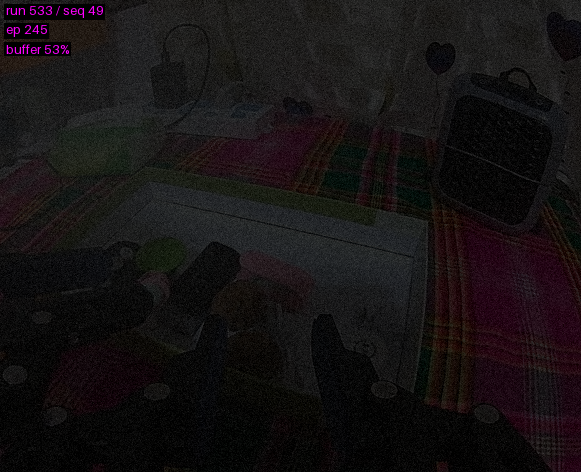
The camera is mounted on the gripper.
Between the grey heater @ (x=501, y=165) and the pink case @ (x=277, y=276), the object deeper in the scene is the grey heater.
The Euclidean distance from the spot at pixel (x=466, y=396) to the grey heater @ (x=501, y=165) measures 7.6 inches.
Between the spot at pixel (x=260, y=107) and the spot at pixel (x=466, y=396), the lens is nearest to the spot at pixel (x=466, y=396).
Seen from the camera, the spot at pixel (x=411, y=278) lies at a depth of 9.2 inches.
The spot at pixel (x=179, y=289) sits 7.8 inches from the camera.
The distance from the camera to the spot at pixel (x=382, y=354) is 6.7 inches.
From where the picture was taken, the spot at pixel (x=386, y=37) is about 15.3 inches away.
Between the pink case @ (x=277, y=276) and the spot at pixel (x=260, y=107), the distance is 12.6 inches.
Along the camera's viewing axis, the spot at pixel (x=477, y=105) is 9.8 inches out.
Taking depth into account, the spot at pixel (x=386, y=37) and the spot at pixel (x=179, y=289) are 15.7 inches apart.
